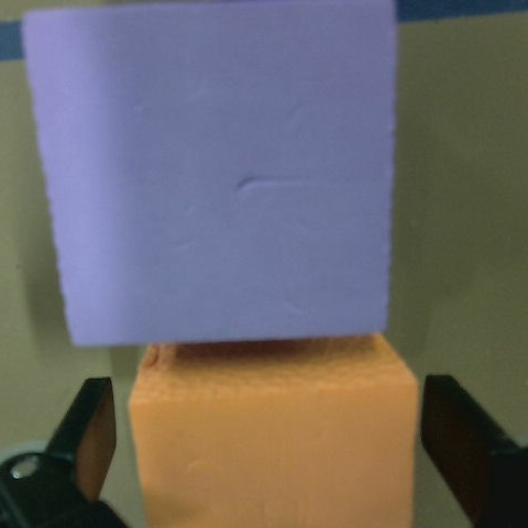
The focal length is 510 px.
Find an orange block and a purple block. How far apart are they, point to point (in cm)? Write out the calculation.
Orange block: at (270, 433), depth ≈ 10.8 cm
Purple block: at (216, 136), depth ≈ 8.7 cm
Difference in the image plane ≈ 5.8 cm
Depth difference = 10.8 - 8.7 = 2.1 cm
Total distance = √(difference in the image plane² + depth difference²) = √(5.8² + 2.1²) = 6.2 cm
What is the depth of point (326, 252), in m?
0.09
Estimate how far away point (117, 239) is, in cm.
9.2
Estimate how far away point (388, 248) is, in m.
0.09
